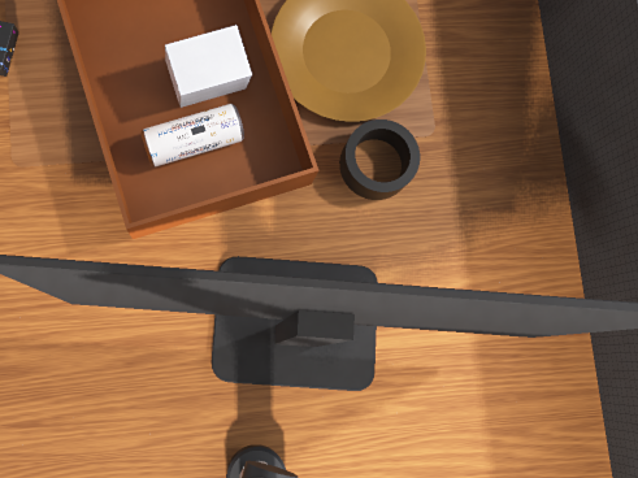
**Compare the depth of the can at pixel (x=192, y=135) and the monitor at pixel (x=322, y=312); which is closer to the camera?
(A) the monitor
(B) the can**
A

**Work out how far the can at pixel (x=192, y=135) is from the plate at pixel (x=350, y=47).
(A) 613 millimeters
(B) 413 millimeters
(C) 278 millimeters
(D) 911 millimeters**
C

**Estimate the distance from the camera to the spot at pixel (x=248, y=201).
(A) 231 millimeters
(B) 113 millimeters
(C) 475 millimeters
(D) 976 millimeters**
D

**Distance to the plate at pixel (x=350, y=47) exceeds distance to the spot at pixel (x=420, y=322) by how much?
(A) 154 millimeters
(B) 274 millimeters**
B

